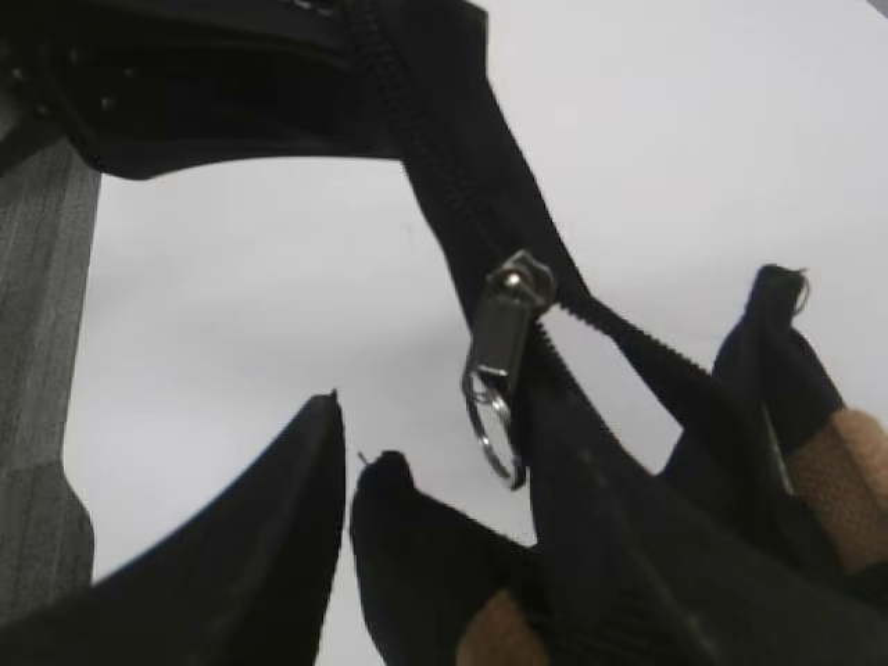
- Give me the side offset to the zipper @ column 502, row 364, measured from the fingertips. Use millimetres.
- Right 10 mm
